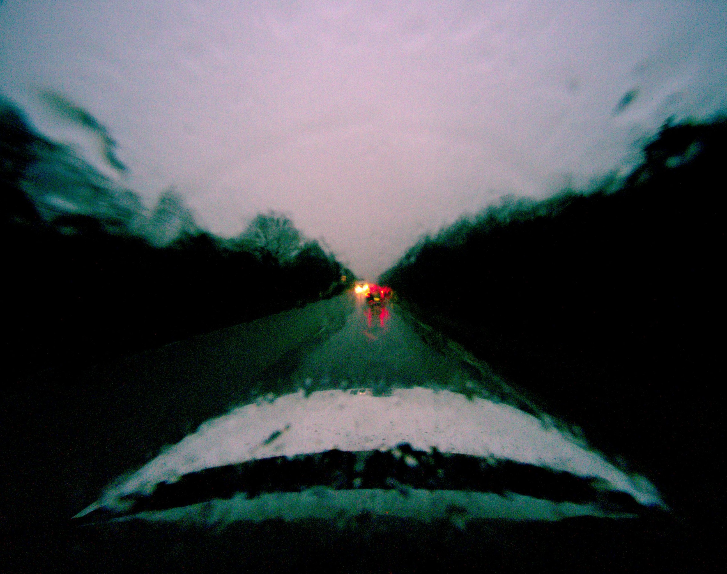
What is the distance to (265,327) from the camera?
35.7 ft

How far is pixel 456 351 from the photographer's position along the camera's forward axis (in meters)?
6.50

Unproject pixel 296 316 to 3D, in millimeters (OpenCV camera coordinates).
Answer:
(-3808, 1608, 14255)

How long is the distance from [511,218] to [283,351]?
14.6 meters

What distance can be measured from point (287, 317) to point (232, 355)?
299 inches

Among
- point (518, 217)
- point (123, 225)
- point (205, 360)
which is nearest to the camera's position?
point (205, 360)

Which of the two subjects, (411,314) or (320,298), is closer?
(411,314)

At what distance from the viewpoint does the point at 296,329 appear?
10110 mm

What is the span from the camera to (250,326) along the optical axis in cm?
1094

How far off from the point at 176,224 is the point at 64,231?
15.3 ft

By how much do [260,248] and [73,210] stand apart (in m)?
18.0

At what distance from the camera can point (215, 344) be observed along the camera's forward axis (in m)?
7.71

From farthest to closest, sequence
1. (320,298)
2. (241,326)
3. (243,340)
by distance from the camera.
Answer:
(320,298) > (241,326) > (243,340)

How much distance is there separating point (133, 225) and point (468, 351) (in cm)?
1465

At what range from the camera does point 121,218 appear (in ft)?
37.3

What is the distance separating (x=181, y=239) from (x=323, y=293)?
2062 centimetres

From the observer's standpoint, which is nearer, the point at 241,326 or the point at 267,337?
the point at 267,337

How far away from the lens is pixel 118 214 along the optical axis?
11362mm

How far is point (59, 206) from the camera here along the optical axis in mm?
10454

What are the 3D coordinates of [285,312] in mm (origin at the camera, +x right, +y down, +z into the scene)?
(-5512, 1747, 18028)

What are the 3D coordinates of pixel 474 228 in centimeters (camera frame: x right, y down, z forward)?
(1009, -533, 2585)

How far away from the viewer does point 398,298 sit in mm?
34581
